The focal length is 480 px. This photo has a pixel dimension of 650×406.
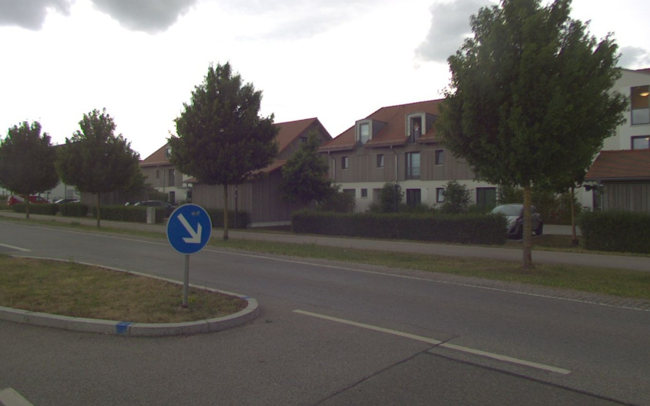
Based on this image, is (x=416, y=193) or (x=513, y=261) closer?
(x=513, y=261)

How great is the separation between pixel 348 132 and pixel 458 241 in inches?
1052

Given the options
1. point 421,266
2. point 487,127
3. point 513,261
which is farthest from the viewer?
point 513,261

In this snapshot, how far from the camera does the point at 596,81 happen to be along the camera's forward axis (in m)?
10.00

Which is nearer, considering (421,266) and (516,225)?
(421,266)

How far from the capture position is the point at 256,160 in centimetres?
1870

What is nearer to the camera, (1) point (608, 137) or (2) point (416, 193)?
(1) point (608, 137)

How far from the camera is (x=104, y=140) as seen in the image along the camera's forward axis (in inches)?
1064

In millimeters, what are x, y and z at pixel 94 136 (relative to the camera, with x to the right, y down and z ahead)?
(-13253, -3704, 26529)

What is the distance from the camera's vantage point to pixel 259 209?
94.6 ft

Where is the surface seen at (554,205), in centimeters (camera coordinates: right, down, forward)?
(1370, 13, 2945)

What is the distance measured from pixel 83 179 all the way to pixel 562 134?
948 inches

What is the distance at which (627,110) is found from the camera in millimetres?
11237

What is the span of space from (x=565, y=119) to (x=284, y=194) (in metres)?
19.7

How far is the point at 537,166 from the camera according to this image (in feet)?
36.4

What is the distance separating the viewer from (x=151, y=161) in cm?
6506

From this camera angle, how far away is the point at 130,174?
88.6ft

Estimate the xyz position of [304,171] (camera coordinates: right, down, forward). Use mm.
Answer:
(-1223, -1809, 27820)

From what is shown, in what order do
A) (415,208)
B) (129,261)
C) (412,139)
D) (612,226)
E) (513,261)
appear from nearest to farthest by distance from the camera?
1. (129,261)
2. (513,261)
3. (612,226)
4. (415,208)
5. (412,139)

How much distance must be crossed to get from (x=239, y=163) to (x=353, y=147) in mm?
23604

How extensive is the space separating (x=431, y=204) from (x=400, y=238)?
17258mm

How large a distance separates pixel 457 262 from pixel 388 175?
25.8 m

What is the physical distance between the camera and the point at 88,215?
4433 centimetres
